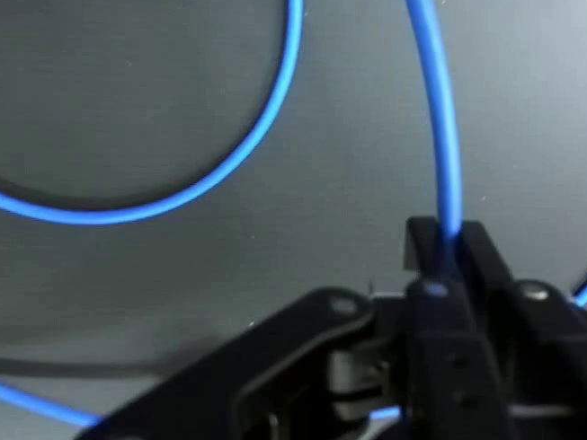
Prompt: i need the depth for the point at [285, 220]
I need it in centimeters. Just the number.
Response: 30.6

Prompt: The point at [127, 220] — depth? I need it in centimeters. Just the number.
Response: 30.3

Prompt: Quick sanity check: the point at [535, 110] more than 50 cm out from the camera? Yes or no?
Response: no

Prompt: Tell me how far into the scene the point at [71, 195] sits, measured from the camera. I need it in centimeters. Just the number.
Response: 30.1

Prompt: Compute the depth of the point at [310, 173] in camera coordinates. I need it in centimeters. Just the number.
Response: 29.9

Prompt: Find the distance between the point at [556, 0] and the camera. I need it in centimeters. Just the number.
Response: 27.5

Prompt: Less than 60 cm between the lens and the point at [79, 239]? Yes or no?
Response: yes

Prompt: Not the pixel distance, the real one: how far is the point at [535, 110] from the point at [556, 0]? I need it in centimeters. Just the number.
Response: 4.8

